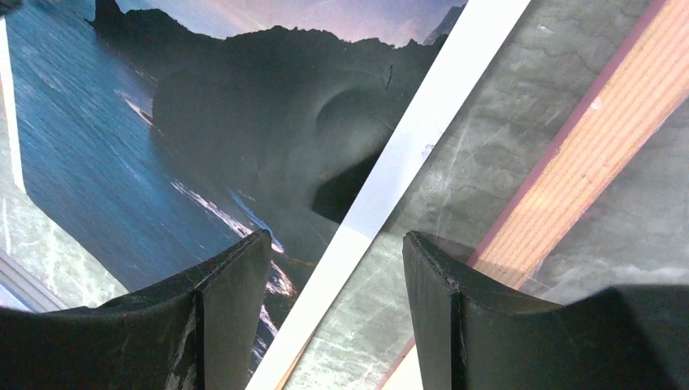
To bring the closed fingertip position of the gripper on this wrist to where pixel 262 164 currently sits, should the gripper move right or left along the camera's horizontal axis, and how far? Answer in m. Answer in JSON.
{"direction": "left", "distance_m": 0.038}

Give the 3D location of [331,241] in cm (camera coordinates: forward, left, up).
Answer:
(17.4, 1.0, -2.4)

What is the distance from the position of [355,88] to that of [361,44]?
0.054 feet

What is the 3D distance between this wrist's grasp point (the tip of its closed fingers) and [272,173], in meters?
0.051

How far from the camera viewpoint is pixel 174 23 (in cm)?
17.2

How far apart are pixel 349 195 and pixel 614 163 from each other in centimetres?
9.7

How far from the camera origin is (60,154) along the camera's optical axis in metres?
0.271

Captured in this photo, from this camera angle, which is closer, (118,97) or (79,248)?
(118,97)

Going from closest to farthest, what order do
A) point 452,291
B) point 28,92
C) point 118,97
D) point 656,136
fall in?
1. point 452,291
2. point 656,136
3. point 118,97
4. point 28,92

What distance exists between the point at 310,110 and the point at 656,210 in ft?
0.420

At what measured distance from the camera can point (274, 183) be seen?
0.178 metres

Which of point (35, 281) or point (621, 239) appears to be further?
point (35, 281)

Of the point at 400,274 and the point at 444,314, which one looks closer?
the point at 444,314

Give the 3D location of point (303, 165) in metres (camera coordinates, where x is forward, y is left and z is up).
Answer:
(0.165, 0.022, 0.013)

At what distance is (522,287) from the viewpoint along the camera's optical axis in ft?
0.449

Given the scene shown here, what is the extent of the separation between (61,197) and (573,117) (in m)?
0.367

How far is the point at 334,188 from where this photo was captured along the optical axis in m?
0.162

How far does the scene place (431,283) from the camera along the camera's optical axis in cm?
9.7

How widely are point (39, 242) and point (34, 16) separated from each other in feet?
0.799

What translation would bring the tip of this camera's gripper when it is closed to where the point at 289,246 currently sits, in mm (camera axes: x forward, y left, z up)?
(39, 27, -10)

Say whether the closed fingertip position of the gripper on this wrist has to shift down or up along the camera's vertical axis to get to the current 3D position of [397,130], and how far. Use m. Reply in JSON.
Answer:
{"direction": "up", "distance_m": 0.043}

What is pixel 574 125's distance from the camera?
4.30 inches

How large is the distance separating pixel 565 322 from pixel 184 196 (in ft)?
0.710

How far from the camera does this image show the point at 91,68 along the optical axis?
0.705 feet

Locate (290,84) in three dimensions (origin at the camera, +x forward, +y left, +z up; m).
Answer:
(0.153, 0.026, 0.047)

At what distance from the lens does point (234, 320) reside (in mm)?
102

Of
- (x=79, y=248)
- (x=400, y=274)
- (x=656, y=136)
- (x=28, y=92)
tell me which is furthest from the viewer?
(x=79, y=248)
